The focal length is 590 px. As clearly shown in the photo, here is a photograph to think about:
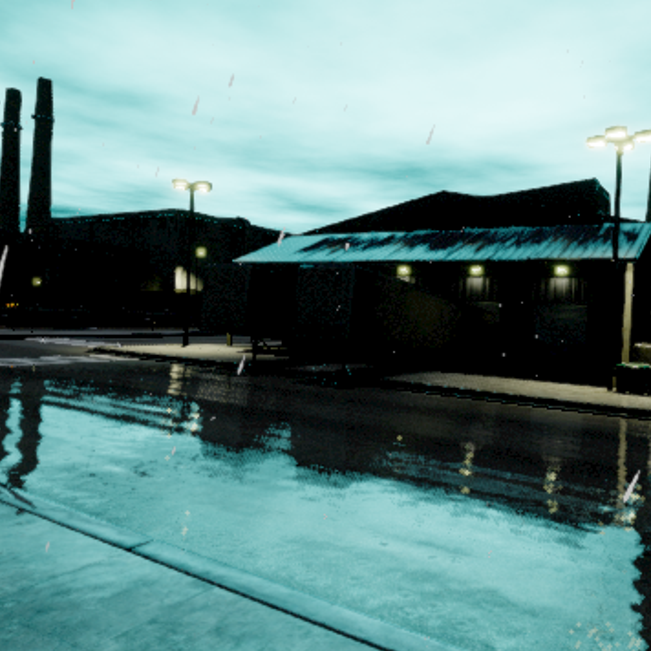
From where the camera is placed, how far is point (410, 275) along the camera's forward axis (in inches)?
1468

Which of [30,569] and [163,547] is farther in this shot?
[163,547]

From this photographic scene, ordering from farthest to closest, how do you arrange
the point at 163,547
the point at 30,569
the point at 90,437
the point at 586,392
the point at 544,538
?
the point at 586,392, the point at 90,437, the point at 544,538, the point at 163,547, the point at 30,569

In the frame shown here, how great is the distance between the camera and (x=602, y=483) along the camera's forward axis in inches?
388

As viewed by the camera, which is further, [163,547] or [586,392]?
[586,392]

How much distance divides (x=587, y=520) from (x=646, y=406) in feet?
38.0

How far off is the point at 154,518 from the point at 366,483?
3360 millimetres

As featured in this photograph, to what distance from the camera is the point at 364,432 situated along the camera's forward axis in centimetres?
1370

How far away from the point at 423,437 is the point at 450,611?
788cm

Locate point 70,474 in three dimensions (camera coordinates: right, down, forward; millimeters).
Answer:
(-3985, 2364, 9732)

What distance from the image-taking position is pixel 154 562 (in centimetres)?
586

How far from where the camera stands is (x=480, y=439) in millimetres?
13237

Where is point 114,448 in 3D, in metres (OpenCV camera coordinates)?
(-3.92, 2.33, 11.50)

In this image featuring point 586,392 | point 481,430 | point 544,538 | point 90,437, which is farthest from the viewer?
point 586,392

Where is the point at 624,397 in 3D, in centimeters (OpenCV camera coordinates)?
(1054, 255, 1970)

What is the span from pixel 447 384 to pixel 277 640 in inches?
704

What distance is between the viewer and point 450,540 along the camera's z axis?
23.6 ft

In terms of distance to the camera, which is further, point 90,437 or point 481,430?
point 481,430

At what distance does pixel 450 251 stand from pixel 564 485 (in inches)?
875

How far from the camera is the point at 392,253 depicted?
32.7 metres

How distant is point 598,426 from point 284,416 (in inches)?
334

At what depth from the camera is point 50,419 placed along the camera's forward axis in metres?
14.2

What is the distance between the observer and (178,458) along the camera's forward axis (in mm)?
10924
